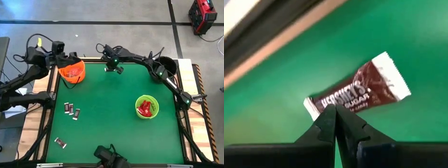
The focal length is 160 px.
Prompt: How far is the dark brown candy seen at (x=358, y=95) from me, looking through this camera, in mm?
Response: 106 mm

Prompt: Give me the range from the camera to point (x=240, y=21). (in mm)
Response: 112 mm

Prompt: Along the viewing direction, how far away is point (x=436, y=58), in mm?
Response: 93 mm

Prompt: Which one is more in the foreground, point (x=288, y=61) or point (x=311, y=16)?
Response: point (x=311, y=16)

